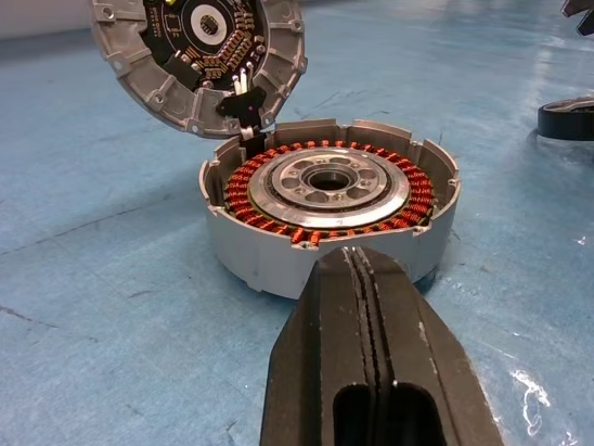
### I'm wondering how far the housing seen at [327, 204] is from the lid seen at [196, 34]. Give it in centimeters.
About 9 centimetres.

### Find the distance between the point at [68, 433] and the point at [440, 239]. Give it in centimeters.
About 12 centimetres.

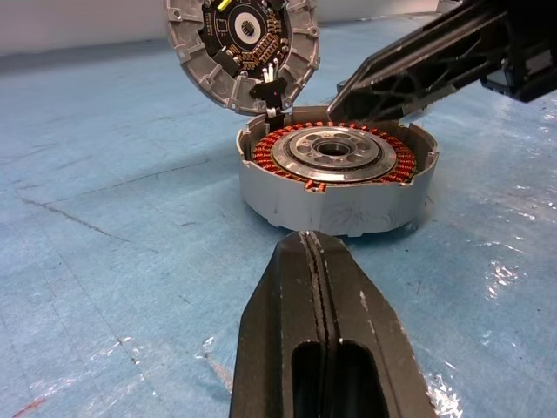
### I'm wondering how far the lid seen at [243, 52] is from the motor housing seen at [338, 187]. Give it in centimeters.
About 10 centimetres.

### Find the distance between the point at [353, 240] and the point at [378, 163]. Give it in centimeters.
About 4 centimetres.

